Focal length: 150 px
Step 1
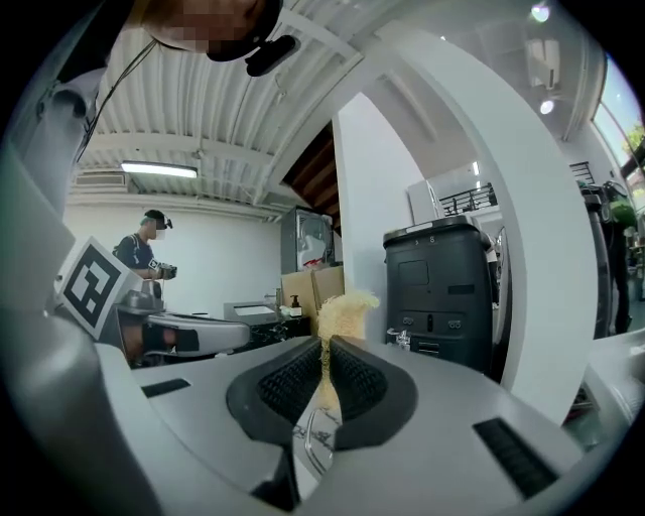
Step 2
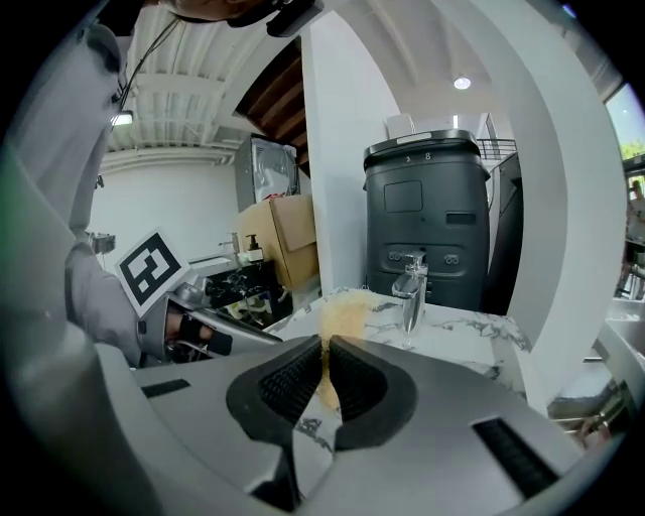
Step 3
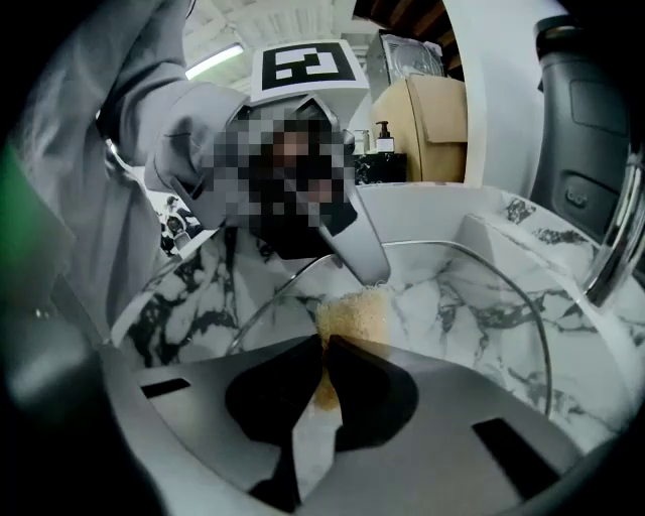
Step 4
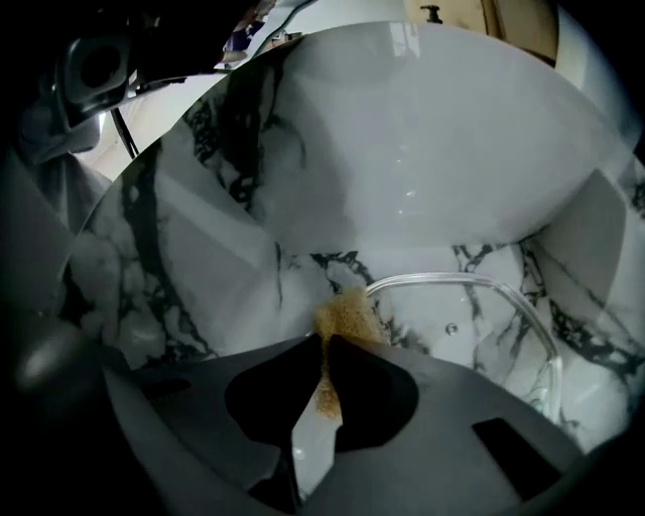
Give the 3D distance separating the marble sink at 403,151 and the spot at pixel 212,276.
14 centimetres.
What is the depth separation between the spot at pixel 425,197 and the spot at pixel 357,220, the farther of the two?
3 centimetres.
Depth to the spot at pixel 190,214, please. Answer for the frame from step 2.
236 centimetres.
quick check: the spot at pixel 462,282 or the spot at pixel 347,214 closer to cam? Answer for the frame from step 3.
The spot at pixel 347,214.
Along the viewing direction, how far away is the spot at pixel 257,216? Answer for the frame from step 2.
75 centimetres.
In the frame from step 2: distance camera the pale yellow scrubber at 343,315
11 centimetres.
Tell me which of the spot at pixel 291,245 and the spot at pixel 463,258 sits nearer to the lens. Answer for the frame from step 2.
The spot at pixel 463,258.
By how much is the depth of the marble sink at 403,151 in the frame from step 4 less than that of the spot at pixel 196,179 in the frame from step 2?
227 centimetres.
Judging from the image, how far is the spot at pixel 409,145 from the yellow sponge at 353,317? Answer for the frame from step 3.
70 centimetres.
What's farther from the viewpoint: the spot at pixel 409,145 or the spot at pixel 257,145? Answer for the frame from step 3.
The spot at pixel 409,145.
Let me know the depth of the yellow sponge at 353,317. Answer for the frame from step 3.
10 centimetres.
